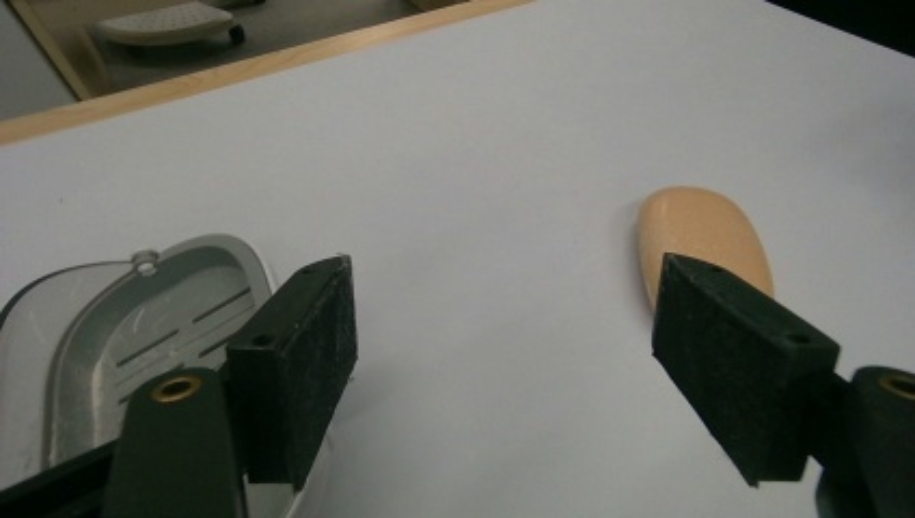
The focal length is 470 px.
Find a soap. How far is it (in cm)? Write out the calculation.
Location: (693, 223)
Edge pixels: (638, 251), (756, 236)
Apparent size = √((756 - 638)² + (251 - 236)²) = 119 px
Real size ≈ 5.6 cm
Depth = focal length · real size / apparent size = 470 · 5.6 / 119 = 22.1 cm
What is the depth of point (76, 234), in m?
0.256
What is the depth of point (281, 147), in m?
0.304
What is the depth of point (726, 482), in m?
0.173
